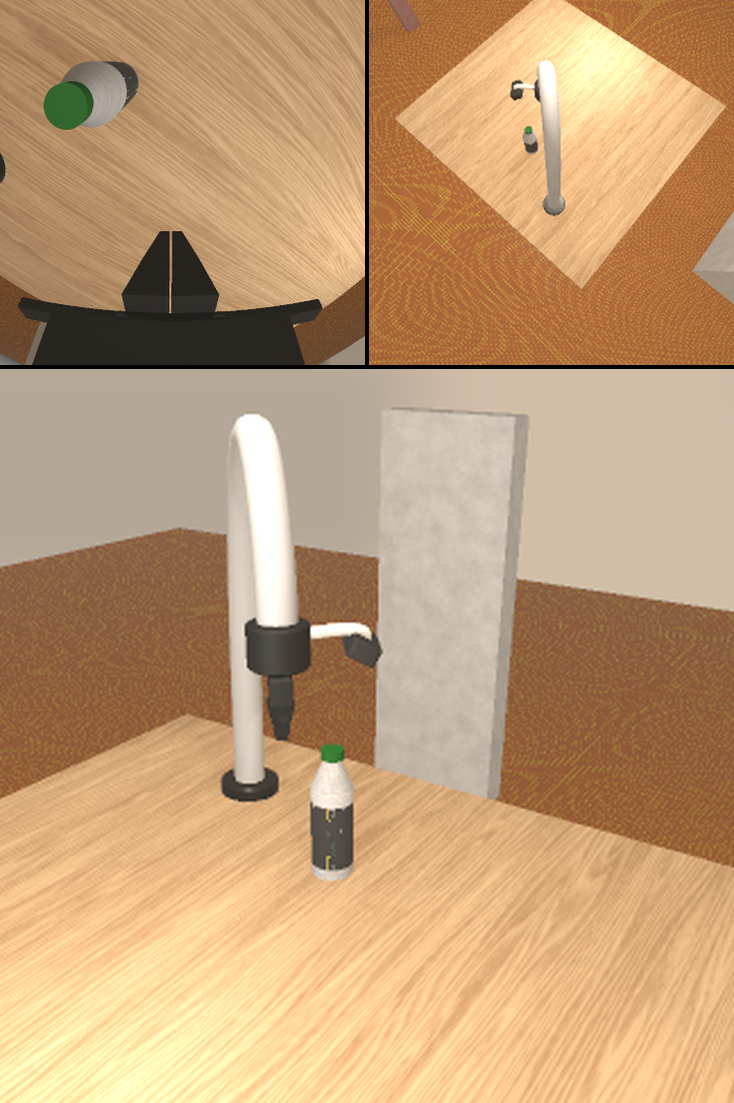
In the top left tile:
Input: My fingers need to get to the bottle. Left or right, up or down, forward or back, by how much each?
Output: left: 5.6 centimeters; up: 6.7 centimeters; forward: 4.4 centimeters
